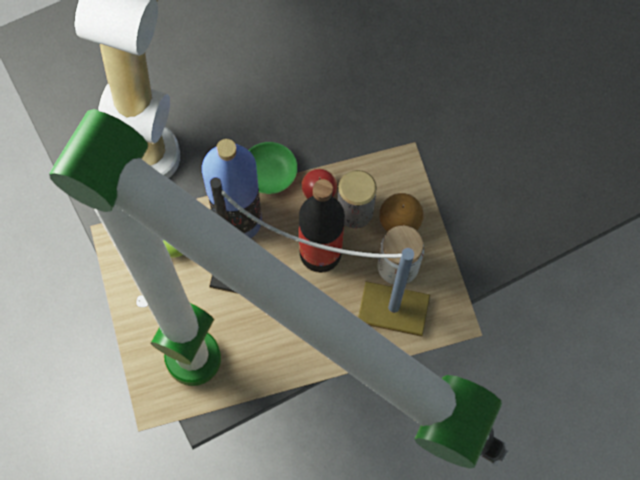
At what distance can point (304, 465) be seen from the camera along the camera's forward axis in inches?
101.89

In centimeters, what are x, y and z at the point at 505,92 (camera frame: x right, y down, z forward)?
(35.5, -28.2, 211.5)

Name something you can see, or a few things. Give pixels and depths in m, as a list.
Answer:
- jar (395,245): 1.878 m

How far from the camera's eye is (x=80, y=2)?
1.615 metres

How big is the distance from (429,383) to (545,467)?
1.479 metres

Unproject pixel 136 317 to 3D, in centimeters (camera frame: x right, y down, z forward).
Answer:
(-32.4, 13.7, 195.0)

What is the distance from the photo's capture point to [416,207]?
1.956 m

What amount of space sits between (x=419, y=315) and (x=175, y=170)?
0.524 metres

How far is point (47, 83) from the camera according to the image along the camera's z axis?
2110 millimetres

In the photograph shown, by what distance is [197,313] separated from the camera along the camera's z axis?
1.730m

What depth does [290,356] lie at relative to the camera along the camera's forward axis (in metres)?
1.929

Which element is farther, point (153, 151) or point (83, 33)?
point (153, 151)

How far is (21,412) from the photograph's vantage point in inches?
103.27

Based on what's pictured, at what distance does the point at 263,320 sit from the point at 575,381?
3.378 feet

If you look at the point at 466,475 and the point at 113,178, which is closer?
the point at 113,178

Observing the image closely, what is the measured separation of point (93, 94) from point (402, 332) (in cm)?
74.2

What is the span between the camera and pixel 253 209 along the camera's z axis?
1.894m

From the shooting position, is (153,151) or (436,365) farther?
(436,365)
